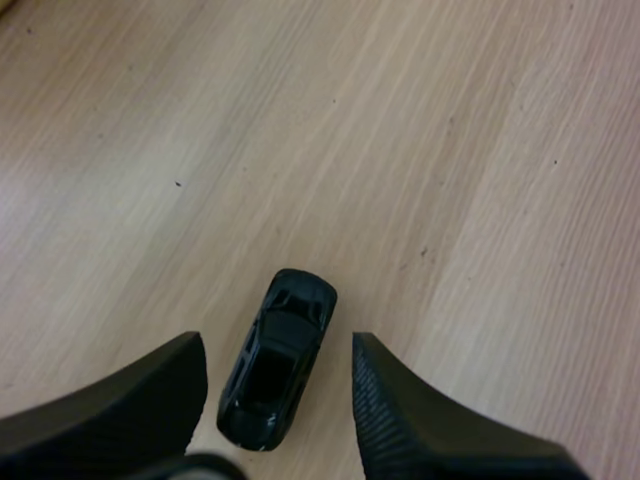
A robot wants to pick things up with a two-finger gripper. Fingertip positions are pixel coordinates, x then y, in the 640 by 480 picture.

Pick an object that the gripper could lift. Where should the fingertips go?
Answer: [[222, 331], [338, 376]]

